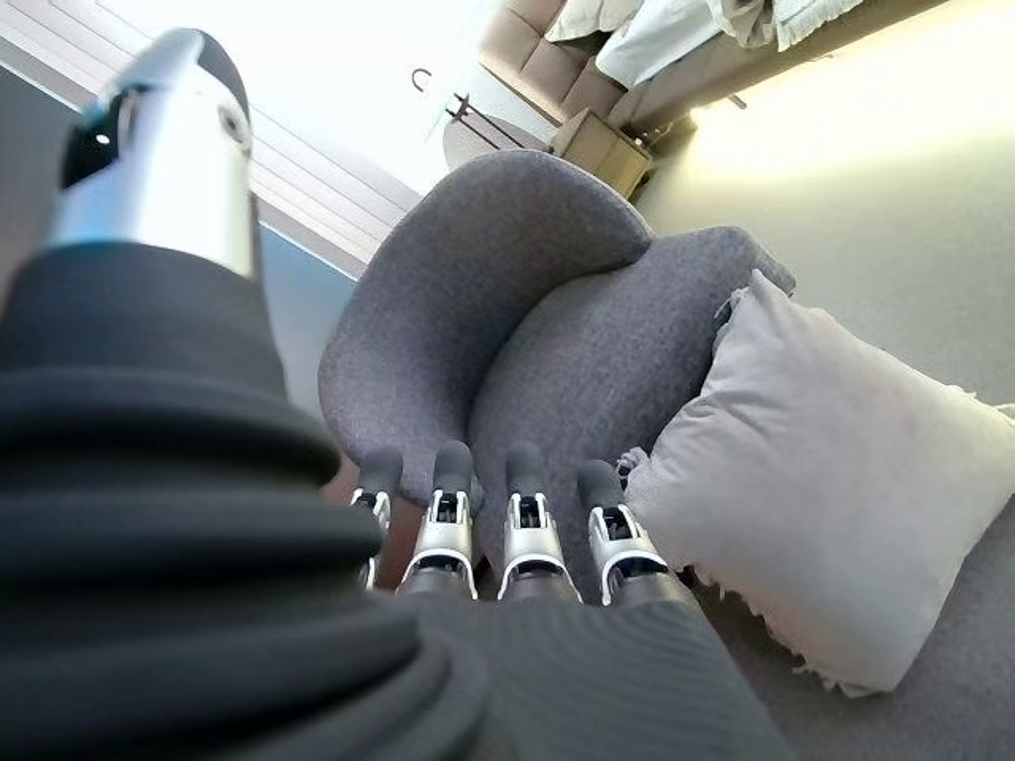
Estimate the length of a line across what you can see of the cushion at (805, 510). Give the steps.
Physical size ~ 36.0 cm
Opposite edges: (750, 605), (895, 359)
Size in pixels = sqrt((895 - 750)**2 + (605 - 359)**2) = 286 px
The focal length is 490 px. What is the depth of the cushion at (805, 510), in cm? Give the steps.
Depth = focal length * physical size / size in pixels = 490 * 36.0 / 286 = 61.7 cm
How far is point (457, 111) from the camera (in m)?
2.112
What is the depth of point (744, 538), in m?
0.606
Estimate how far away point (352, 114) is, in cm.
207.9
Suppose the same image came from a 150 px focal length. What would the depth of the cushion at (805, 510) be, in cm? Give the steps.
Depth = focal length * physical size / size in pixels = 150 * 36.0 / 286 = 18.9 cm
